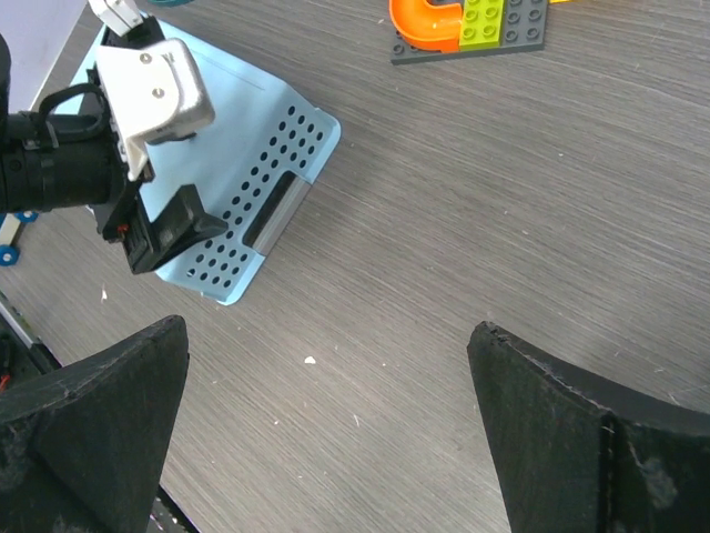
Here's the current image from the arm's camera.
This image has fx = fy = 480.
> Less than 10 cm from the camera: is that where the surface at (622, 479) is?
Yes.
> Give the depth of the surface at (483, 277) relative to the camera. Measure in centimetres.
The distance from the camera to the surface at (483, 277) is 37.1 cm.
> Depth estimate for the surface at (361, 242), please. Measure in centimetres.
The surface at (361, 242) appears at a camera distance of 41.9 cm.
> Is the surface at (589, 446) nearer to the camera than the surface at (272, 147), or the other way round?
Looking at the surface at (272, 147) and the surface at (589, 446), what sits nearer the lens is the surface at (589, 446).
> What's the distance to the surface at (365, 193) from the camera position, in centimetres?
The z-distance from the camera to the surface at (365, 193) is 42.6 cm.
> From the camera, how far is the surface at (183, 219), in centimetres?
The distance between the lens and the surface at (183, 219) is 28.5 cm.
